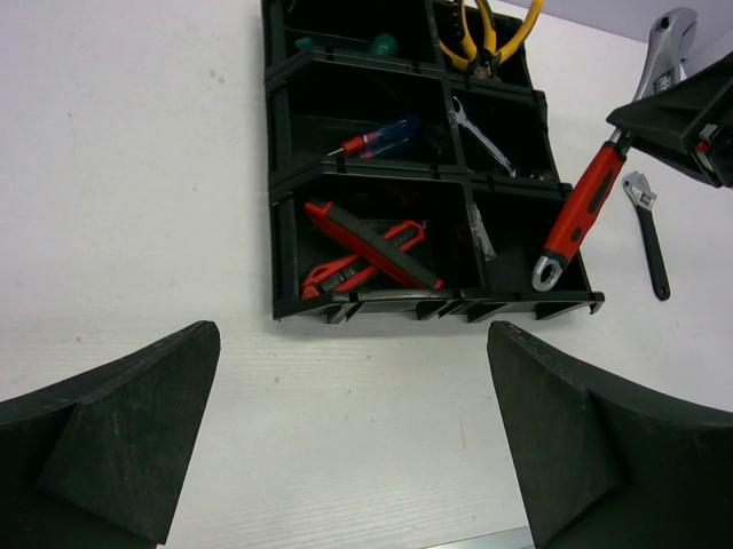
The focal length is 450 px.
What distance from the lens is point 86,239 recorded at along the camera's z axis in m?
0.360

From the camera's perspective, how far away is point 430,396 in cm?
41.6

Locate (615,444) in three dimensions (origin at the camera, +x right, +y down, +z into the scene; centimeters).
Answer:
(4.1, 2.7, 7.3)

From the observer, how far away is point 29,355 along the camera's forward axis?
0.321 meters

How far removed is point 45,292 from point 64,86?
7.62 inches

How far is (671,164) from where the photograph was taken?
0.342 metres

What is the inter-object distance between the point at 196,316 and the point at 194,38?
11.69 inches

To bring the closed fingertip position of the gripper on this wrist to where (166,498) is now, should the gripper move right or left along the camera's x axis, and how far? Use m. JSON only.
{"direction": "left", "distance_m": 0.045}

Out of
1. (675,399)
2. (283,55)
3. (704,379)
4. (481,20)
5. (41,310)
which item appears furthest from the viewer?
(704,379)

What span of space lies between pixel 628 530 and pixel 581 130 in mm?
661

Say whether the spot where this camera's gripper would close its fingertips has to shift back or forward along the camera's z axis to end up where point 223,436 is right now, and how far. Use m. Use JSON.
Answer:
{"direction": "forward", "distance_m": 0.197}

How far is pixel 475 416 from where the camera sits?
425 mm

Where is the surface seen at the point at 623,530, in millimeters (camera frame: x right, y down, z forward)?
(43, 42, 75)

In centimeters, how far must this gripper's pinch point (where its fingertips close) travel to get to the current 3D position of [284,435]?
24.7

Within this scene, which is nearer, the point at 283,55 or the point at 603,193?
the point at 603,193

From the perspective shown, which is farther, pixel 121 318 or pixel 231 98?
pixel 231 98

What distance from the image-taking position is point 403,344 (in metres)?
0.425

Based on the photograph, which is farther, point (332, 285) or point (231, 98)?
point (231, 98)

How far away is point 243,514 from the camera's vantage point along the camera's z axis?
33.4 centimetres

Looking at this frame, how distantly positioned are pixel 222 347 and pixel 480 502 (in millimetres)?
266

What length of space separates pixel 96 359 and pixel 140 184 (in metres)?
0.154

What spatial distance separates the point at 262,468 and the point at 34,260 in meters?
0.240

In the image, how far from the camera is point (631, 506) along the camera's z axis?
2.76 inches

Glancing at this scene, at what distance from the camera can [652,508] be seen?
66 mm

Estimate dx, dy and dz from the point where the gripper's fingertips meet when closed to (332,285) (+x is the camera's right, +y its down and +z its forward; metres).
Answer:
(-0.027, -0.012, 0.250)

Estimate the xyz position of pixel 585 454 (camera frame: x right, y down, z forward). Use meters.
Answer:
(0.041, 0.033, 0.083)

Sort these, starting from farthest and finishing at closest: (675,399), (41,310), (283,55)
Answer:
(283,55)
(41,310)
(675,399)
